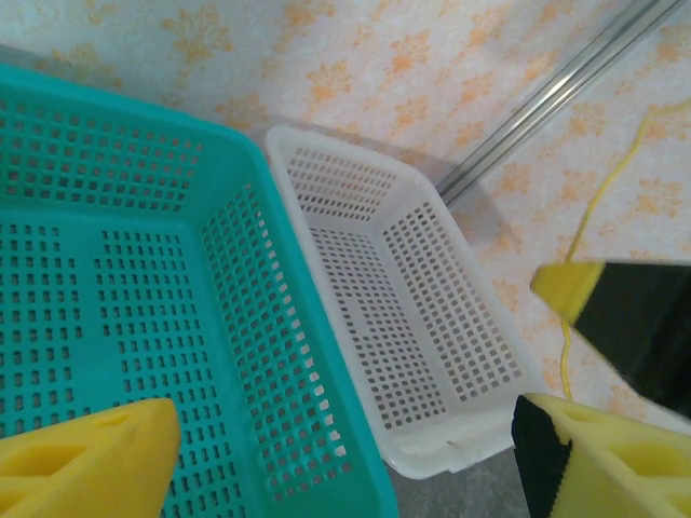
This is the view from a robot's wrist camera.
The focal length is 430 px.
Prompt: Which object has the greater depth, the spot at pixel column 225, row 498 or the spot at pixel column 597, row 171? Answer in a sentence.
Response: Of the spot at pixel column 225, row 498 and the spot at pixel column 597, row 171, the camera is farther from the spot at pixel column 597, row 171.

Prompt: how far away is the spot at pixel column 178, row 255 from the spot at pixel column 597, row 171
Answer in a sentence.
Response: The vector from the spot at pixel column 597, row 171 to the spot at pixel column 178, row 255 has a length of 55.8cm.

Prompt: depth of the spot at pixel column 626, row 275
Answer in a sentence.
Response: Judging by eye, the spot at pixel column 626, row 275 is 19.6cm from the camera.

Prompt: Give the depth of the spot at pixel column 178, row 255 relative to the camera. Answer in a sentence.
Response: The spot at pixel column 178, row 255 is at a depth of 39.5cm.

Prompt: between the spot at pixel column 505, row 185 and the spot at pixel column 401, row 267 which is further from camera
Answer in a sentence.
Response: Of the spot at pixel column 505, row 185 and the spot at pixel column 401, row 267, the one farther from the camera is the spot at pixel column 505, row 185.

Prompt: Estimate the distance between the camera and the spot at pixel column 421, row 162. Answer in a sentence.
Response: Measured from the camera, the spot at pixel column 421, row 162 is 65.1cm away.

